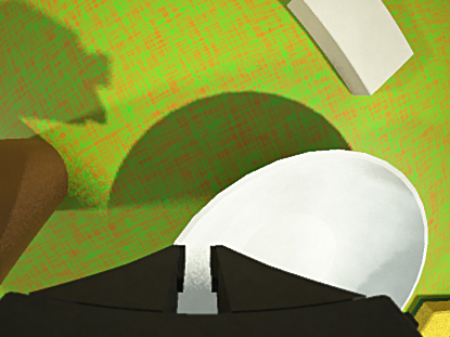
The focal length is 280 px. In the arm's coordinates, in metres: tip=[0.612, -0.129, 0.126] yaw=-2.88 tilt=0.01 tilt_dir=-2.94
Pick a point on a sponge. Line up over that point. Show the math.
Sponge: at (438, 318)
Spot straight below the gripper: (197, 216)
Offset right in the image: about 0.256 m
Offset up in the image: about -0.141 m
Image right, in the arm's axes = (cos(yaw), sin(yaw)) = (cos(-2.88), sin(-2.88)) = (-0.966, -0.259)
Image up, in the arm's axes = (-sin(yaw), cos(yaw)) = (0.259, -0.966)
Move = offset right * image right + offset up * image up = 0.256 * (-0.966, -0.259) + (-0.141) * (0.259, -0.966) = (-0.284, 0.070) m
New position = tip + move = (0.612, -0.129) + (-0.284, 0.070) = (0.328, -0.059) m
Distance to move = sqrt((-0.284)^2 + 0.070^2) = 0.292 m
Already lined up (within 0.02 m)? 0.292 >= 0.02, so no
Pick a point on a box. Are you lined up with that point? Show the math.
Box: at (352, 28)
Spot straight below the gripper: (197, 216)
Offset right in the image: about 0.089 m
Offset up in the image: about 0.100 m
Image right, in the arm's axes = (cos(yaw), sin(yaw)) = (cos(-2.88), sin(-2.88)) = (-0.966, -0.259)
Image up, in the arm's axes = (-sin(yaw), cos(yaw)) = (0.259, -0.966)
Move = offset right * image right + offset up * image up = 0.089 * (-0.966, -0.259) + 0.100 * (0.259, -0.966) = (-0.060, -0.120) m
New position = tip + move = (0.612, -0.129) + (-0.060, -0.120) = (0.552, -0.249) m
Distance to move = sqrt((-0.060)^2 + (-0.120)^2) = 0.134 m
Lined up (within 0.02 m)? 0.134 >= 0.02, so no
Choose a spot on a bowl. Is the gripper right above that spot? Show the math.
Bowl: at (315, 227)
Spot straight below the gripper: (197, 216)
Offset right in the image: about 0.082 m
Offset up in the image: about -0.029 m
Image right, in the arm's axes = (cos(yaw), sin(yaw)) = (cos(-2.88), sin(-2.88)) = (-0.966, -0.259)
Image up, in the arm's axes = (-sin(yaw), cos(yaw)) = (0.259, -0.966)
Move = offset right * image right + offset up * image up = 0.082 * (-0.966, -0.259) + (-0.029) * (0.259, -0.966) = (-0.087, 0.007) m
New position = tip + move = (0.612, -0.129) + (-0.087, 0.007) = (0.525, -0.122) m
Distance to move = sqrt((-0.087)^2 + 0.007^2) = 0.087 m
Lined up (within 0.02 m)? 0.087 >= 0.02, so no
